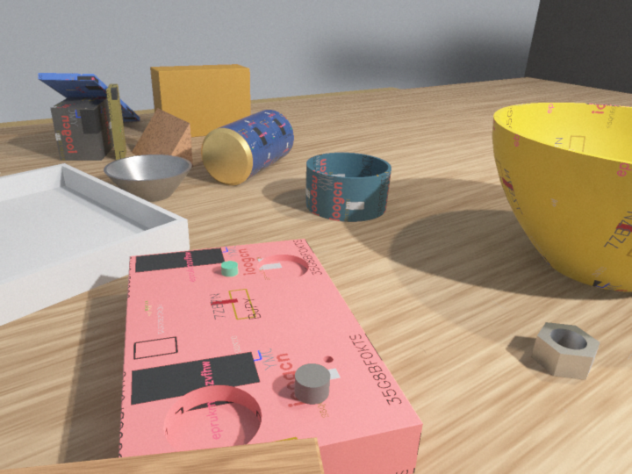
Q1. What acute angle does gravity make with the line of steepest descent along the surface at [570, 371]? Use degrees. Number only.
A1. 0

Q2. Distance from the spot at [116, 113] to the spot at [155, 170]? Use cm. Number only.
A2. 12

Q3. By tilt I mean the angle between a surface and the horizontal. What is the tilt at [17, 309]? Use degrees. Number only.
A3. 90

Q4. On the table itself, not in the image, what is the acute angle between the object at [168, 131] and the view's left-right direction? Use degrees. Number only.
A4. 52

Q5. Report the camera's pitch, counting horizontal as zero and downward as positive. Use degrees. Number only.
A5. 26

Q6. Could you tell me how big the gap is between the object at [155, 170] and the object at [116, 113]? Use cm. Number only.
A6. 9

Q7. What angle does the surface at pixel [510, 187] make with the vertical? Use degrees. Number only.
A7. 25

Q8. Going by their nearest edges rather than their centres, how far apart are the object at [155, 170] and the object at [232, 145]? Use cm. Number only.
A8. 2

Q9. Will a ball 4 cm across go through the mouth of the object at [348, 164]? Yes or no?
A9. yes

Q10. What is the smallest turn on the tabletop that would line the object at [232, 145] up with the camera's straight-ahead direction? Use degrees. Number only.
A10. 21

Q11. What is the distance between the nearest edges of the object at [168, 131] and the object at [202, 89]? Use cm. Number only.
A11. 4

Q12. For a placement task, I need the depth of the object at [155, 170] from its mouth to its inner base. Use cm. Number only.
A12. 3

